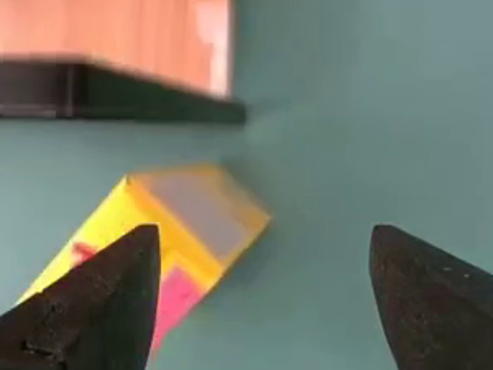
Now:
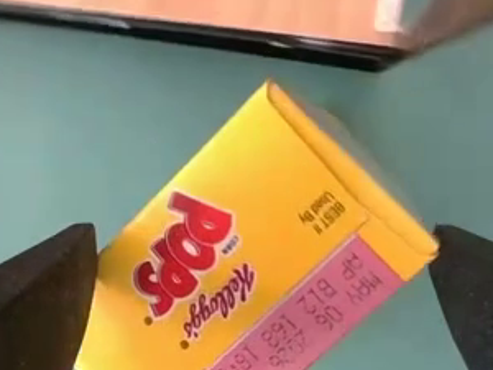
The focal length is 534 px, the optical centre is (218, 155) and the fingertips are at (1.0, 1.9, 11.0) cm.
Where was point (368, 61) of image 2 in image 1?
[238, 119]
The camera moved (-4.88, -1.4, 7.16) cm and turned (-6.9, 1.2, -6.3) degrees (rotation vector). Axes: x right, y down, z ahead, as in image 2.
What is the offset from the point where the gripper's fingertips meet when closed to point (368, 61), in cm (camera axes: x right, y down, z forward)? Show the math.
In image 1: (238, 119)
Lens distortion: small
With the camera's turn undone = (238, 119) rotated by (6.9, -1.2, 6.3) degrees = (234, 56)
Disparity in x = 234 - 368 = -134 px
Pixels from centre = 234 - 218 = 16 px
Depth = (focal length * move right - pixels from centre * move ahead) / disparity = (534 * (-4.88) - 16 * 7.16) / (-134) = (-2605.92 - 114.56) / (-134) = -2720.48 / (-134) = 20.3 cm
Right of the camera = (x - centre x) * depth / focal length = (368 - 218) * 20.3 / 534 = 5.7 cm
Down from the camera = (y - centre y) * depth / focal length = (61 - 155) * 20.3 / 534 = -3.6 cm
Offset = (right, down, depth) - fingertips = (5.7, -3.6, 20.3) - (1.0, 1.9, 11.0) = (4.7, -5.5, 9.3) cm
Between the fingers? no
